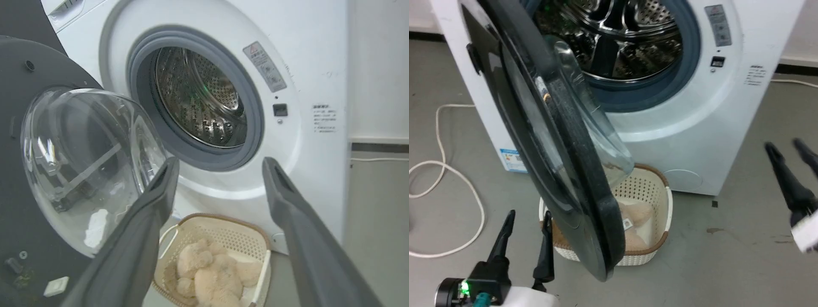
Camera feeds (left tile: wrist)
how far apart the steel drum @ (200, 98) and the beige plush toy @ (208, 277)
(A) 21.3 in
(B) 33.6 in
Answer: (A) 21.3 in
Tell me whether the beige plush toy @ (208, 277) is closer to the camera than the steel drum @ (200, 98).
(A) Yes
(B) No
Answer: (A) Yes
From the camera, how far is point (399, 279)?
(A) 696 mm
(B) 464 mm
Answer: (B) 464 mm
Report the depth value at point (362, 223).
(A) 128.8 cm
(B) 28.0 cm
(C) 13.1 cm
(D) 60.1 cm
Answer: (D) 60.1 cm
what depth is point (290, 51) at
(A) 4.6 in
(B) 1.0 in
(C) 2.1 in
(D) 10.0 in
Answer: (D) 10.0 in
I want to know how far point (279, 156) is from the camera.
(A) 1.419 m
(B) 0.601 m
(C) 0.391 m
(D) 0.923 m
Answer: (C) 0.391 m
